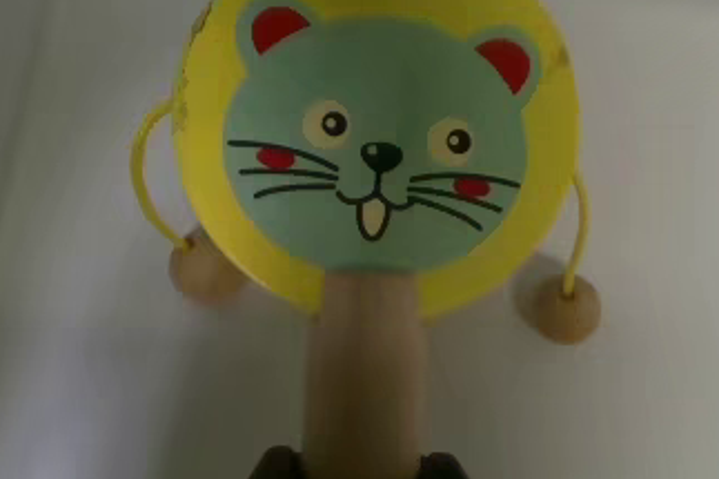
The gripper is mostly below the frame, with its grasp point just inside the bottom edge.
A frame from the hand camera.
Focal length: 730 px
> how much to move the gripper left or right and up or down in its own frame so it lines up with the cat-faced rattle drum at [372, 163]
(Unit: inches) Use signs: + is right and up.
(0.1, 1.5)
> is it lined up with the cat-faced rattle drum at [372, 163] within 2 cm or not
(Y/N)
N
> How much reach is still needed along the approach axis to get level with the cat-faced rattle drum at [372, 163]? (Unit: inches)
0.6
